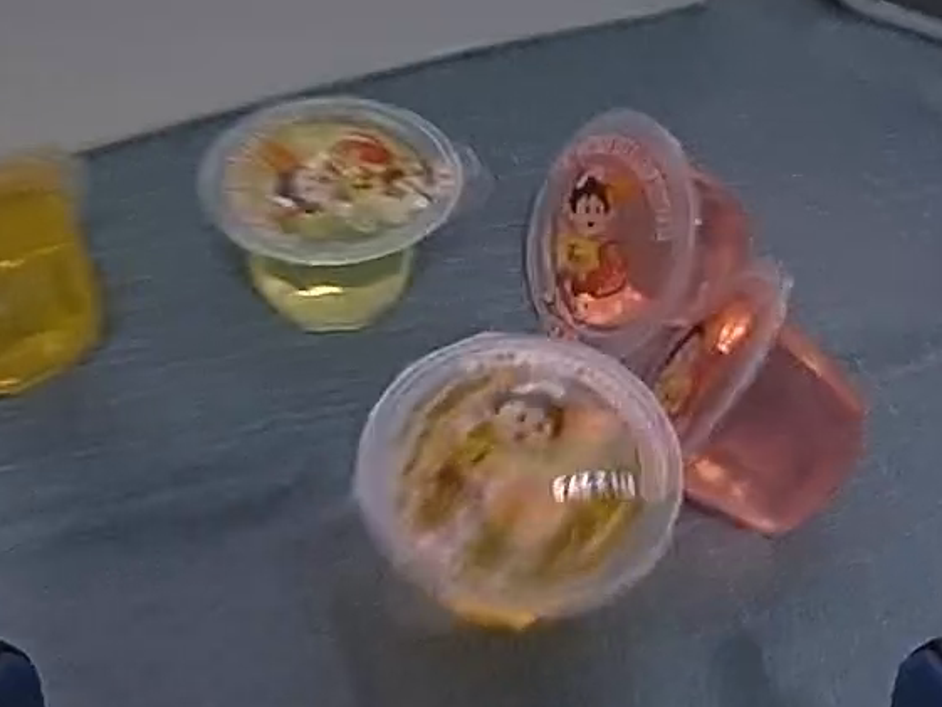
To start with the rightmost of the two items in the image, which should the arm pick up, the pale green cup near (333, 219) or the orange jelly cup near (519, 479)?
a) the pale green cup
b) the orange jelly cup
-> b
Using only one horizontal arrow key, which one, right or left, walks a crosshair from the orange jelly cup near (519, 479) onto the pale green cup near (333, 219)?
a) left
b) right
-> a
